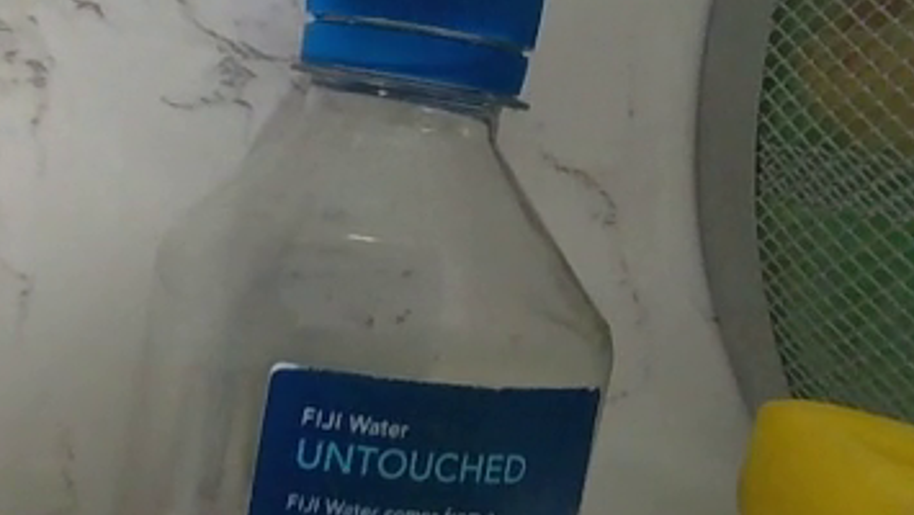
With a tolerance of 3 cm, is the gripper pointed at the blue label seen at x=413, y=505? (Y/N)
Y.

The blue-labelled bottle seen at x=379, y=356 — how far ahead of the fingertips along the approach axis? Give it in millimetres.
13 mm.

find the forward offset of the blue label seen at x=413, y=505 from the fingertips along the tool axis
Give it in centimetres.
0.6 cm.

